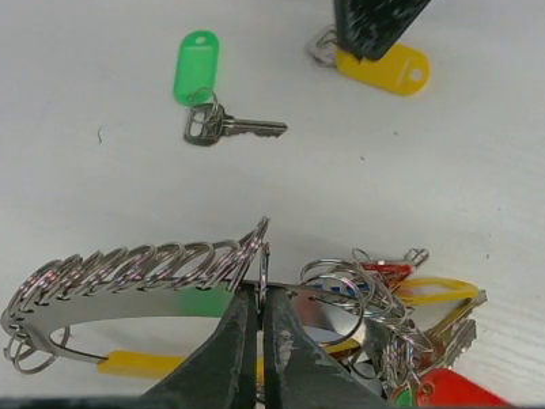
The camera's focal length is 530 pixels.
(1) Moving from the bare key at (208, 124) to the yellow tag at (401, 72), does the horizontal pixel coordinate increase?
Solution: Yes
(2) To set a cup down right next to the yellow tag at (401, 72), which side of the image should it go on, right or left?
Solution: Right
